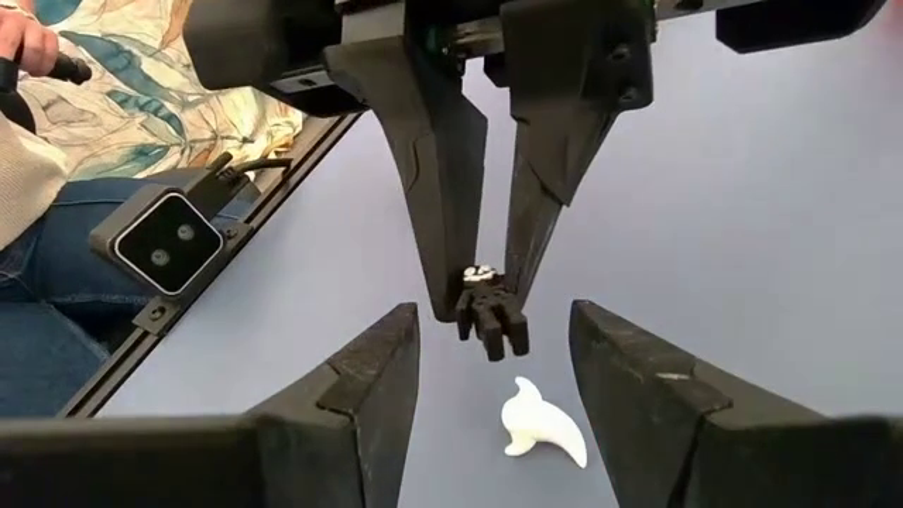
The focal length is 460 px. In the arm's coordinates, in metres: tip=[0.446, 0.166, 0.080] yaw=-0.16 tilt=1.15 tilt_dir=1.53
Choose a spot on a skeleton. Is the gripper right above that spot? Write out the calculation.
Skeleton: pixel (493, 328)
Spot straight below the gripper: (495, 332)
Offset right in the image ≈ 0.000 m
Offset up in the image ≈ 0.000 m
Image right, in the arm's axes = (cos(yaw), sin(yaw)) = (cos(-0.16), sin(-0.16)) = (0.987, -0.159)
Image up, in the arm's axes = (-sin(yaw), cos(yaw)) = (0.159, 0.987)
Move = offset right × image right + offset up × image up = 0.000 × (0.987, -0.159) + 0.000 × (0.159, 0.987) = (0.000, 0.000) m
New position = tip + move = (0.446, 0.166) + (0.000, 0.000) = (0.446, 0.166) m
Length of the move = √(0.000² + 0.000²) = 0.000 m
Lined up (within 0.02 m)? 0.000 < 0.02, so yes
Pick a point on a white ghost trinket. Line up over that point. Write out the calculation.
White ghost trinket: pixel (543, 425)
Spot straight below the gripper: (495, 332)
Offset right in the image ≈ 0.006 m
Offset up in the image ≈ 0.007 m, ignoring height (the point only appears below the landing spot because of the viewpoint)
Image right, in the arm's axes = (cos(yaw), sin(yaw)) = (cos(-0.16), sin(-0.16)) = (0.987, -0.159)
Image up, in the arm's axes = (-sin(yaw), cos(yaw)) = (0.159, 0.987)
Move = offset right × image right + offset up × image up = 0.006 × (0.987, -0.159) + 0.007 × (0.159, 0.987) = (0.007, 0.006) m
New position = tip + move = (0.446, 0.166) + (0.007, 0.006) = (0.453, 0.172) m
Length of the move = √(0.007² + 0.006²) = 0.009 m
Already lined up (within 0.02 m)? 0.009 < 0.02, so yes
